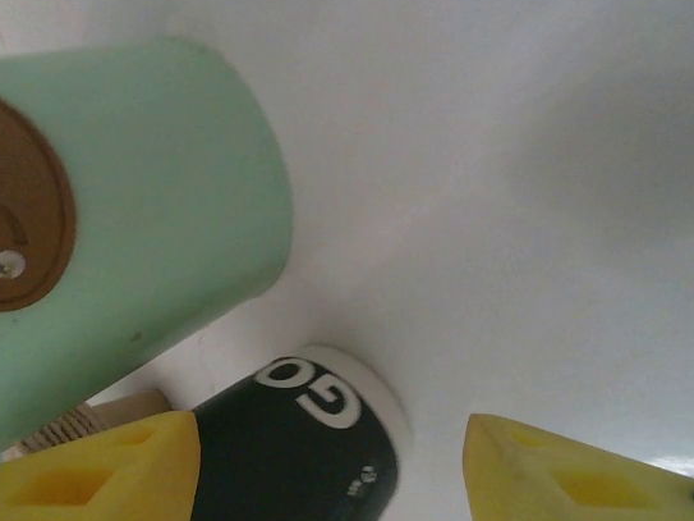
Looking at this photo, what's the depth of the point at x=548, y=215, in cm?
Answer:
It's about 11.8 centimeters away.
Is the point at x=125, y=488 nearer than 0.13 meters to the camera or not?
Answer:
Yes
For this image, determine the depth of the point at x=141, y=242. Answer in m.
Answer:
It's 0.127 meters away.
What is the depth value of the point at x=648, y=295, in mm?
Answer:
The camera is 112 millimeters from the point at x=648, y=295.
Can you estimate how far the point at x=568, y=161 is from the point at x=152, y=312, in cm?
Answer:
Estimated: 11.1 centimeters.
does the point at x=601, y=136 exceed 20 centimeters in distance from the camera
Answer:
No
